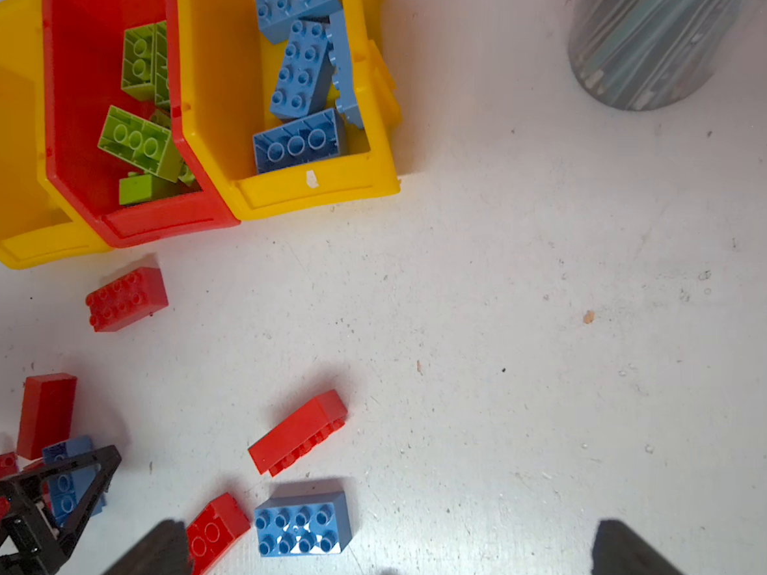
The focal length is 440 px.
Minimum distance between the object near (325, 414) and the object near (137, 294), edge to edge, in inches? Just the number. 5.5
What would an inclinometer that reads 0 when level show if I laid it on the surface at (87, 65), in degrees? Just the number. 89
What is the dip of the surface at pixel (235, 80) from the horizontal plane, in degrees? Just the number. 83
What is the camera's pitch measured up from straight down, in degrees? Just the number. 19
